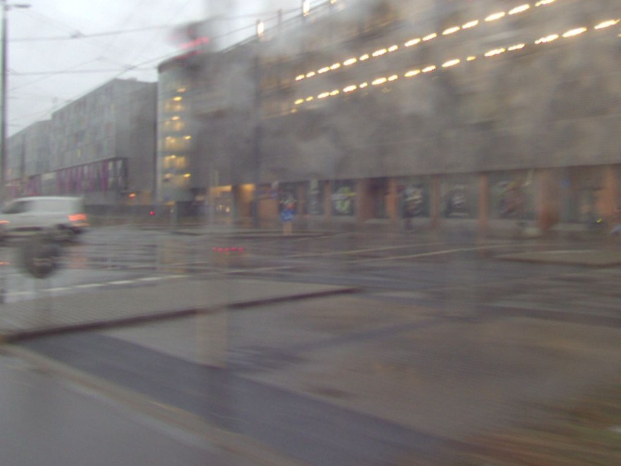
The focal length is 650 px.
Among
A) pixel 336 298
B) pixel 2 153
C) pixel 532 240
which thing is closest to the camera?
pixel 336 298

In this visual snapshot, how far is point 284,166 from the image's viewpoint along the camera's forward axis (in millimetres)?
78137

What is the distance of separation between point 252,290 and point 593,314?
15.7ft

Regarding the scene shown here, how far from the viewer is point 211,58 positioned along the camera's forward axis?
5.85m

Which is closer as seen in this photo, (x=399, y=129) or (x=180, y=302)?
(x=180, y=302)

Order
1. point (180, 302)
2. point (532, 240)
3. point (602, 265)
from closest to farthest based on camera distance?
point (180, 302) → point (602, 265) → point (532, 240)

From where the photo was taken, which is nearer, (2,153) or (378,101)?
(2,153)

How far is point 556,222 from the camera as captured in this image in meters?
49.5

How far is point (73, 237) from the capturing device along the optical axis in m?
26.0

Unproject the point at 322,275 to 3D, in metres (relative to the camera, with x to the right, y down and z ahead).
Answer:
(0.24, 0.90, 14.47)

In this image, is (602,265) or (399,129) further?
(399,129)

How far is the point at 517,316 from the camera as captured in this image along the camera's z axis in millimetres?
8514

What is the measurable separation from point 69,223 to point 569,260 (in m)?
18.5

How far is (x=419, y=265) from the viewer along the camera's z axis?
17911 mm

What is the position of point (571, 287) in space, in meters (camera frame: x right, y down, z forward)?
(4.91, 0.98, 12.80)

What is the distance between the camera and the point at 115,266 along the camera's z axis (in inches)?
643

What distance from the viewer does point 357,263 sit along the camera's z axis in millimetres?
18158

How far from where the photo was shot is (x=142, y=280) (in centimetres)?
1282

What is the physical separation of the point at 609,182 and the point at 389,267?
3349 cm

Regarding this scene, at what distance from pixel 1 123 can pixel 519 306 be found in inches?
1306

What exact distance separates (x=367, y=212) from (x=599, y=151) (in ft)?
85.3

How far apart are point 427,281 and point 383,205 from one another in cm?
5353

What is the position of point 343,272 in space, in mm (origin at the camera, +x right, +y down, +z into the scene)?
(751, 881, 15182)
